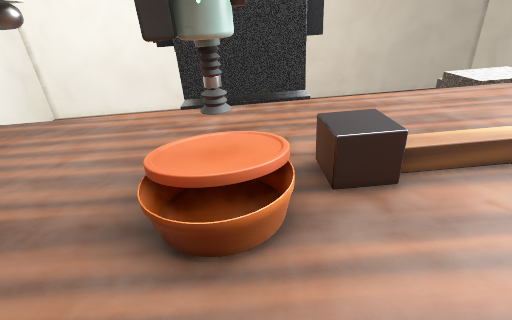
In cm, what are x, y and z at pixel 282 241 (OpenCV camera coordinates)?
(1.9, 5.7, 19.7)

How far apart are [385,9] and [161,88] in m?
2.538

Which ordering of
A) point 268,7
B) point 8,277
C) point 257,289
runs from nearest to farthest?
point 257,289, point 8,277, point 268,7

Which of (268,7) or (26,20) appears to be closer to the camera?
(268,7)

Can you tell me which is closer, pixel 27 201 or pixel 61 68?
pixel 27 201

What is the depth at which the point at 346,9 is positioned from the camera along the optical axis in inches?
114.51

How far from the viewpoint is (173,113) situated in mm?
495

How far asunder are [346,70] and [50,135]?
10.547ft

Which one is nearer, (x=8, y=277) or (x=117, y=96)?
(x=8, y=277)

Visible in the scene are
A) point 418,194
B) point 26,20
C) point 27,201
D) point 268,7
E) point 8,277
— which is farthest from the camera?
point 26,20

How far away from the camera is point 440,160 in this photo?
0.261 metres

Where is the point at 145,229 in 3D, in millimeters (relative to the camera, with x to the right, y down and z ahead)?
(-86, 54, 219)

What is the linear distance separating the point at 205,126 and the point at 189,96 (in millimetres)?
775

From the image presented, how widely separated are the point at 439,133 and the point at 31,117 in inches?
141.67

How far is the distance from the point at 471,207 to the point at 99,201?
1.023 feet

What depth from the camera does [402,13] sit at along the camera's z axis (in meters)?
2.957

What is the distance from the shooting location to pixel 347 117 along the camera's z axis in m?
0.262

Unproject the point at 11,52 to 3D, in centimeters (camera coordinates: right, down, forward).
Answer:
(-233.4, -102.6, 268.5)

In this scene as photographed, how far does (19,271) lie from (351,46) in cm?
339.2

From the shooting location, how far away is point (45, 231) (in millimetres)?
225

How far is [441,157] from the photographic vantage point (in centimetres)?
25.9

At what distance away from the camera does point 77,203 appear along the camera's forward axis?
0.258 meters

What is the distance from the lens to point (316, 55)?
3.095 metres
